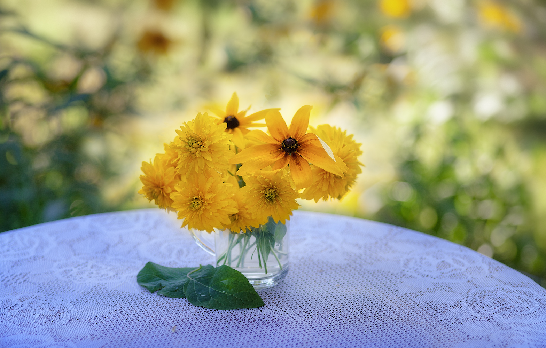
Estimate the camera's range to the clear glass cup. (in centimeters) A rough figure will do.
61
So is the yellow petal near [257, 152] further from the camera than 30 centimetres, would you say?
Yes
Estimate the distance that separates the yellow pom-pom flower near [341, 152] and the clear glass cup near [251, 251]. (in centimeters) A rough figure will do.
15
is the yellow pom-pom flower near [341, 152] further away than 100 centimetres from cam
No
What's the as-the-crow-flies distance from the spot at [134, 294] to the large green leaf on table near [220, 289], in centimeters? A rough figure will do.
11
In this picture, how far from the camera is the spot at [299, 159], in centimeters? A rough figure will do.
57
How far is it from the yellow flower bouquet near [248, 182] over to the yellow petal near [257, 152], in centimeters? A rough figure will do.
4
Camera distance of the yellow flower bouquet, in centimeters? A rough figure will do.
55
